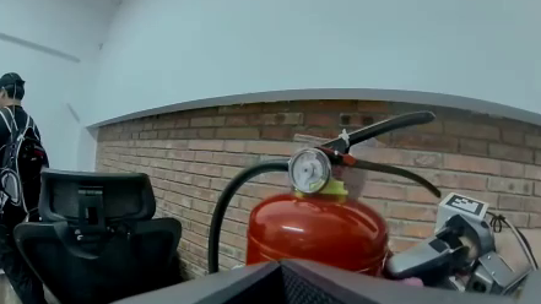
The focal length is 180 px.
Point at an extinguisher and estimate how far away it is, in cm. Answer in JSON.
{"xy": [319, 223], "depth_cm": 12.4}
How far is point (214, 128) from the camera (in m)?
0.841
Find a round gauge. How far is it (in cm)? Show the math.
Location: (310, 167)
Endpoints: (309, 148), (309, 193)
Span in pixels = 193 - 148 = 45 px
Real span: about 3.6 cm
Depth = focal length * real span / span in pixels = 180 * 3.6 / 45 = 14.4 cm
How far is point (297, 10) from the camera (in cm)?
53.7
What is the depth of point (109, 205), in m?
0.369
